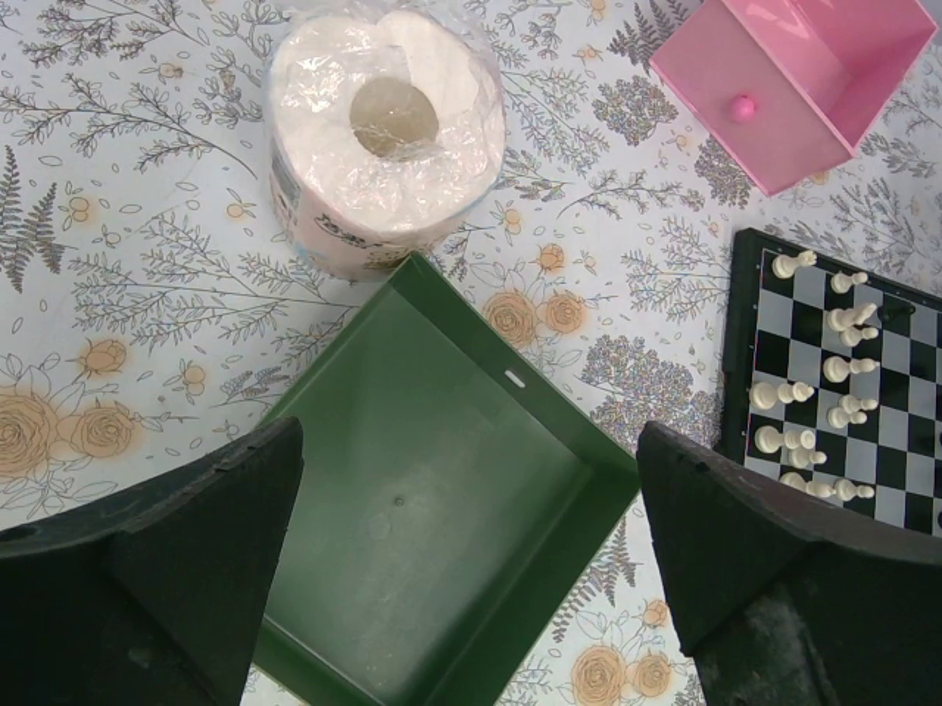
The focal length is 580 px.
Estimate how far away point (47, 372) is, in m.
0.292
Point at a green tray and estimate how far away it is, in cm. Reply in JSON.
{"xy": [427, 441], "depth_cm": 34.8}
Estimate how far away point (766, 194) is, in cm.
46.4
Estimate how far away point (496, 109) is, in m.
0.270
